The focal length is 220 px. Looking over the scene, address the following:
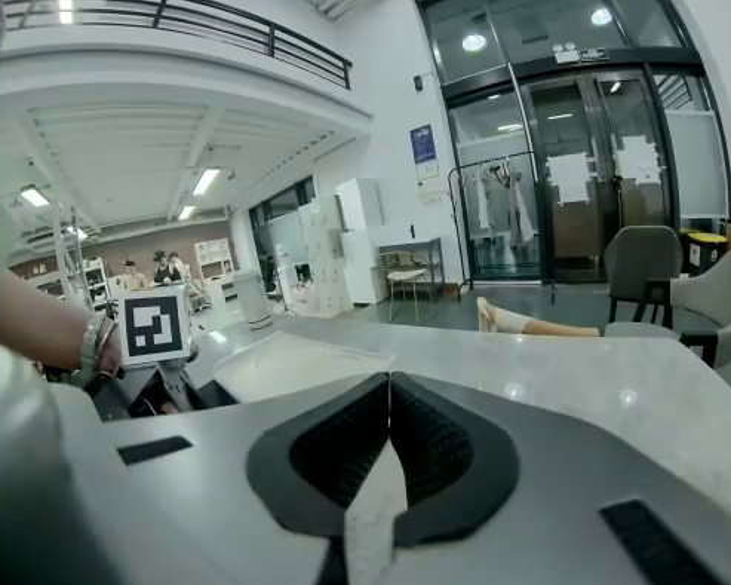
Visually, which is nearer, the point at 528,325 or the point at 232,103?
the point at 528,325

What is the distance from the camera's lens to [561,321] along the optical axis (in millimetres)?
1452

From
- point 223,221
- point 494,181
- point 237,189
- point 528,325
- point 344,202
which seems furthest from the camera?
point 223,221

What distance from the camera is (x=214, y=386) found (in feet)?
0.937

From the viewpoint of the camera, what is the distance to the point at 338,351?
31.8 centimetres

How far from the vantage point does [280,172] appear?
398.5 cm

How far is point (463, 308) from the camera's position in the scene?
87.05 inches

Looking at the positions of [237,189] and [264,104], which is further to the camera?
[237,189]

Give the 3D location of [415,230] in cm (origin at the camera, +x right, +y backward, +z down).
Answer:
(63.4, -271.9, -77.9)

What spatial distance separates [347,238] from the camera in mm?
2886

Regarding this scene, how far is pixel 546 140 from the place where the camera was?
5.350 feet

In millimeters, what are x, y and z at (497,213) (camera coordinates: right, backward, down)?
(1559, -2277, -926)

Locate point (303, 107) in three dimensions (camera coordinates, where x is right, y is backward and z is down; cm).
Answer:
(-69.4, -184.1, -185.3)

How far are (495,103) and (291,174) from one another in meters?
3.538

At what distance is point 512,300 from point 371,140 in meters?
2.714

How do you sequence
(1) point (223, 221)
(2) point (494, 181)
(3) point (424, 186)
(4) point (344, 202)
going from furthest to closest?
(1) point (223, 221), (4) point (344, 202), (3) point (424, 186), (2) point (494, 181)

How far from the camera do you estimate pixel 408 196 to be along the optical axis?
2626 mm

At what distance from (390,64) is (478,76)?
117.7cm

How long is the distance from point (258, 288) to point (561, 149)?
2.966 m

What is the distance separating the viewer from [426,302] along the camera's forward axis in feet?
8.567

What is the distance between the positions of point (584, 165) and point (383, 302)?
9.507 feet

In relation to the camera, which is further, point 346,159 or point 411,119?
point 346,159

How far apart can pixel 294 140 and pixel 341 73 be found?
1233 millimetres
